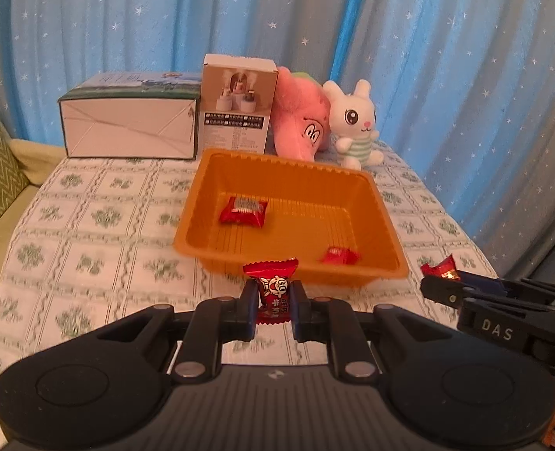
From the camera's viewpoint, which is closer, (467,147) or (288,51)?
(288,51)

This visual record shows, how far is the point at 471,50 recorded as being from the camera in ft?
1.945

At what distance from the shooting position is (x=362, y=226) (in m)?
0.431

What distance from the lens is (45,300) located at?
0.848 feet

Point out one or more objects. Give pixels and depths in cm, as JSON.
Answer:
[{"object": "small upright carton", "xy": [238, 105], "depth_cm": 49.1}, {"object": "table", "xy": [88, 222], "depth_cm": 36.0}, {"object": "orange plastic tray", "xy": [384, 226], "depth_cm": 38.2}, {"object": "white rabbit plush", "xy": [355, 121], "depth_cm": 52.1}, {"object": "pink plush", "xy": [302, 121], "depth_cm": 54.1}, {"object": "long white box", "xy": [127, 125], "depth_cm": 45.1}]

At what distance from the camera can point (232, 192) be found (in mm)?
462

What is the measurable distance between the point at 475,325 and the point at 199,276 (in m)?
0.299

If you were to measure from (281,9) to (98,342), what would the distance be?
785 millimetres

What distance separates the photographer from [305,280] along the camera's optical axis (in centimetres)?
35.1

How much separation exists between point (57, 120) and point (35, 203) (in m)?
0.743

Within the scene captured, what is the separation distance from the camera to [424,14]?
1.793 ft

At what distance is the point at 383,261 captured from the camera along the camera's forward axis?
0.360m

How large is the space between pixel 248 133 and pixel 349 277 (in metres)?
0.338

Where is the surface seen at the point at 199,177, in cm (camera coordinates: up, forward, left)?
(6.3, 37.5, 10.4)

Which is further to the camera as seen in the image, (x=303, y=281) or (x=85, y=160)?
(x=85, y=160)

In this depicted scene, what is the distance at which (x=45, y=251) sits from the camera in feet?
1.003

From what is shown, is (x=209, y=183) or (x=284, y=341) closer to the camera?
(x=284, y=341)

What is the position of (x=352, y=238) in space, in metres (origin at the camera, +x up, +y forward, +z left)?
(-0.021, 0.441, -0.117)
